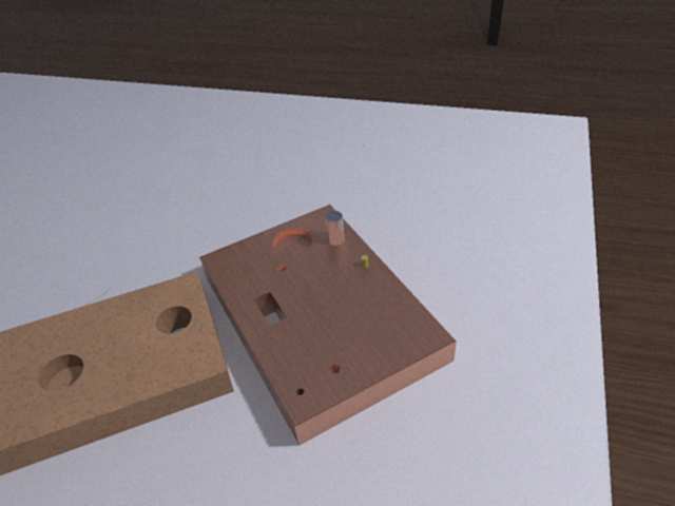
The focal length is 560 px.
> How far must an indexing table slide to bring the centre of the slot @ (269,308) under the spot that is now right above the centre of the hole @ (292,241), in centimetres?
5.6
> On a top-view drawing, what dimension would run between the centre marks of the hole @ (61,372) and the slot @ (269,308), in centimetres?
11.5
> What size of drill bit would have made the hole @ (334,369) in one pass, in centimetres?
0.6
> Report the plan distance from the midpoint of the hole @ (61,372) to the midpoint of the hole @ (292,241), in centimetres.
15.1
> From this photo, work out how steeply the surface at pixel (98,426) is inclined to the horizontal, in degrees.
90
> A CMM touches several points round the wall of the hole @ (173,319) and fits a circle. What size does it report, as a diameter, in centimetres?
2.0
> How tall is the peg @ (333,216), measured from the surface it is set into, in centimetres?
2.0
